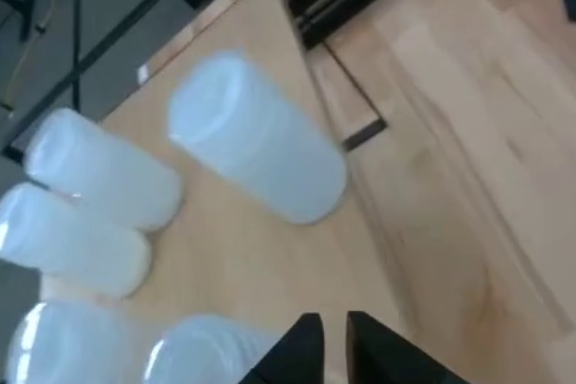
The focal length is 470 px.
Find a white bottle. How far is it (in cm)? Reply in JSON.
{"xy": [241, 128], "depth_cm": 14.1}
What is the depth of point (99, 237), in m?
0.201
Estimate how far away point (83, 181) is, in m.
0.187
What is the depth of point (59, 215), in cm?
18.9
